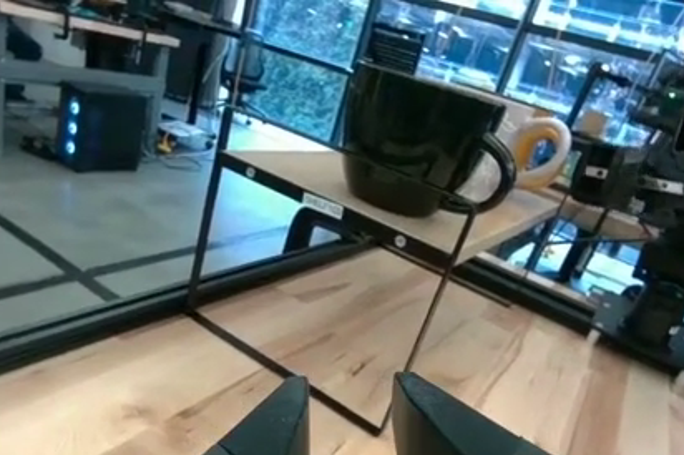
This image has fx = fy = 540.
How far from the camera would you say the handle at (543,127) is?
45.5 centimeters

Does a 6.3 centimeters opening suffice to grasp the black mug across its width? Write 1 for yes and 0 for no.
0

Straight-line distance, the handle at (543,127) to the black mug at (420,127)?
17.6 centimeters

